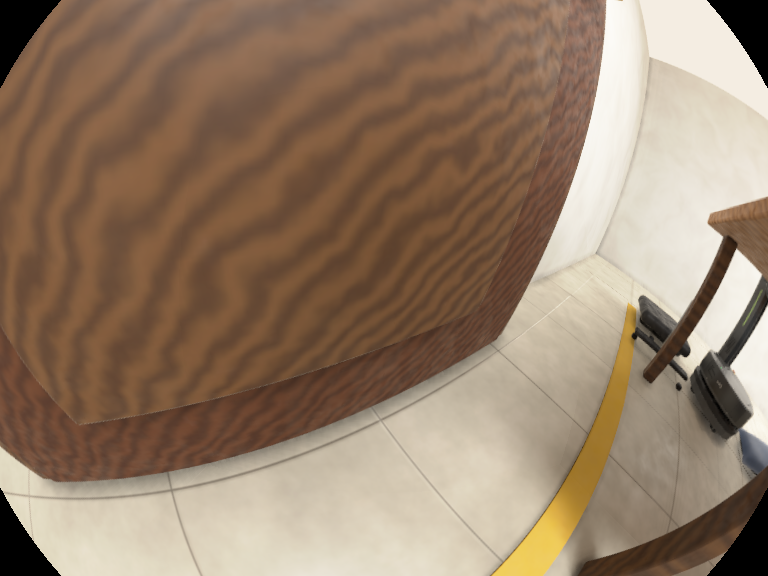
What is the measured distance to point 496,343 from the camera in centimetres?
77.7

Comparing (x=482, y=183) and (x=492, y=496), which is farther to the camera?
(x=492, y=496)

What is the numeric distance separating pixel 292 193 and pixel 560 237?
1.479m

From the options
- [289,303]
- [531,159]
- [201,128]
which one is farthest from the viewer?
[531,159]

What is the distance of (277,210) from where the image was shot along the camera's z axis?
15.8 centimetres

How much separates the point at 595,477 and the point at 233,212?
84.7 centimetres

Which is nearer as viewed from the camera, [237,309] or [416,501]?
[237,309]

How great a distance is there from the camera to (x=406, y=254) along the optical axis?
0.838 ft

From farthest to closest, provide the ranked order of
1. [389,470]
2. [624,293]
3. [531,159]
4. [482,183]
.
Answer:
[624,293], [389,470], [531,159], [482,183]

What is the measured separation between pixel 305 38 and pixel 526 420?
0.770 m

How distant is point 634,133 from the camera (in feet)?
4.966

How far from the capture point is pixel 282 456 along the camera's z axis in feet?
1.255

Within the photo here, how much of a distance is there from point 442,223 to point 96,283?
306mm

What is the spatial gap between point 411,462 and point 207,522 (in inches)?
15.60

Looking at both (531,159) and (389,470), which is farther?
(389,470)

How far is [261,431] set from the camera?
33.1 centimetres

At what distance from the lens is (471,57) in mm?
157

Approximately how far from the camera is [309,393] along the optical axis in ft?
1.124

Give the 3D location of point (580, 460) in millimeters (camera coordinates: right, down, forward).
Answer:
(496, 435, 421)

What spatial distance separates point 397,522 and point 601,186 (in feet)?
7.147

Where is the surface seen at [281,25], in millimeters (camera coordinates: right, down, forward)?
(-58, -149, 85)

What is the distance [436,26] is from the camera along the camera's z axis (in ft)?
0.413

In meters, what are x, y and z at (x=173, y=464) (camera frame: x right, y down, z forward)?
(-0.342, 0.287, 0.254)
